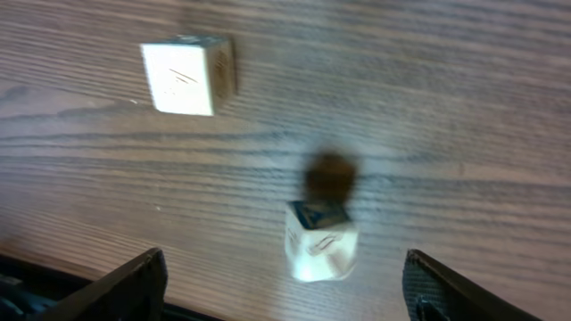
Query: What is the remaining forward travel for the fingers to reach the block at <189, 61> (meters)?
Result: Around 0.055 meters forward.
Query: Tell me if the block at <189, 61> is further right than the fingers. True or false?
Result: false
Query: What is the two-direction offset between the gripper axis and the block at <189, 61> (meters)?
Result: It's 0.039 meters left and 0.058 meters up in the gripper's frame.
